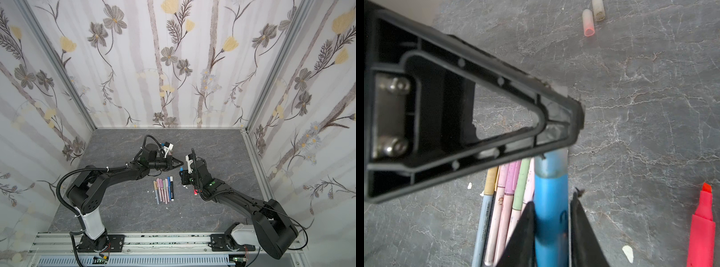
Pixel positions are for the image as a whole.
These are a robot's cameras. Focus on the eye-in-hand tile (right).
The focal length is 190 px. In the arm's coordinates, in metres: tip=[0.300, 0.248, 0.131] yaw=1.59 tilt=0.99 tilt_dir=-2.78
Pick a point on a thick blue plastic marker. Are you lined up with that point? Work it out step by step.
Thick blue plastic marker: at (551, 187)
Going straight down, the gripper lands at: (603, 209)
Offset right in the image ~ 0.010 m, ignoring height (the point only appears left of the landing spot because of the viewpoint)
Offset up in the image ~ 0.010 m
Image right, in the arm's axes = (cos(yaw), sin(yaw)) = (cos(1.59), sin(1.59)) = (-0.019, 1.000)
Image up, in the arm's axes = (-sin(yaw), cos(yaw)) = (-1.000, -0.019)
Move = offset right * image right + offset up * image up = 0.010 * (-0.019, 1.000) + 0.010 * (-1.000, -0.019) = (-0.010, 0.010) m
New position = tip + move = (0.300, 0.248) + (-0.010, 0.010) = (0.290, 0.258) m
Distance to move = sqrt((-0.010)**2 + 0.010**2) = 0.014 m
Lined up (within 0.02 m)? 0.014 < 0.02, so yes
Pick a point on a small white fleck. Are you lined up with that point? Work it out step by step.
Small white fleck: at (628, 254)
Going straight down, the gripper lands at: (603, 209)
Offset right in the image ~ 0.019 m
Offset up in the image ~ -0.034 m
Image right, in the arm's axes = (cos(yaw), sin(yaw)) = (cos(1.59), sin(1.59)) = (-0.019, 1.000)
Image up, in the arm's axes = (-sin(yaw), cos(yaw)) = (-1.000, -0.019)
Move = offset right * image right + offset up * image up = 0.019 * (-0.019, 1.000) + (-0.034) * (-1.000, -0.019) = (0.034, 0.020) m
New position = tip + move = (0.300, 0.248) + (0.034, 0.020) = (0.334, 0.268) m
Distance to move = sqrt(0.034**2 + 0.020**2) = 0.039 m
Lined up (within 0.02 m)? 0.039 >= 0.02, so no
